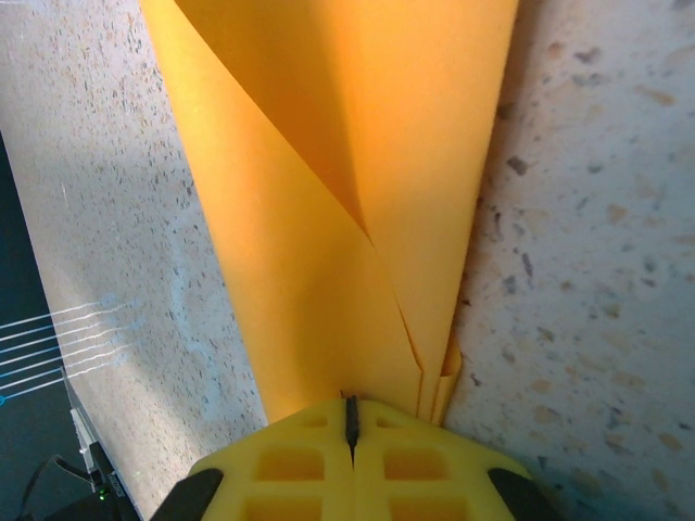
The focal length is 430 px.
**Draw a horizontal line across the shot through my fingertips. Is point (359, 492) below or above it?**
below

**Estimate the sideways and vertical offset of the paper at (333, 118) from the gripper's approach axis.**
left: 0.4 cm, up: 6.2 cm

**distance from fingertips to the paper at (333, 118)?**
roughly 6.3 cm

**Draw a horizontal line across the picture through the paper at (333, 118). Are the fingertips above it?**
no

